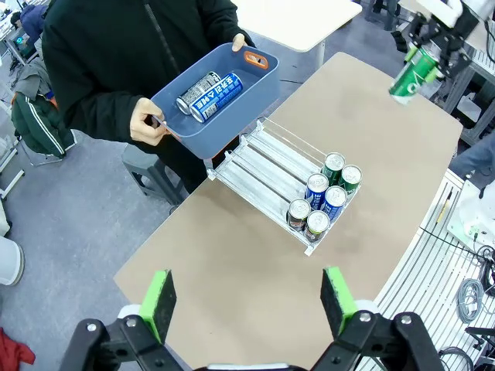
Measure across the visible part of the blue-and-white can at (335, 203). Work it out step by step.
Physical span ~ 4.6 cm
Edges: (325, 199), (343, 207)
Apparent span = sqrt((343 - 325)**2 + (207 - 199)**2) = 20 px
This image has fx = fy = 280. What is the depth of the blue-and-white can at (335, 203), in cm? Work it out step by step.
Depth = focal length * physical span / apparent span = 280 * 4.6 / 20 = 64.4 cm
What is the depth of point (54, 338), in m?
1.43
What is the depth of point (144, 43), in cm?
58.5
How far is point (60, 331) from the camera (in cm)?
145.9
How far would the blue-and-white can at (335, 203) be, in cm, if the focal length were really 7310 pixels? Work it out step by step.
Depth = focal length * physical span / apparent span = 7310 * 4.6 / 20 = 1681.3 cm
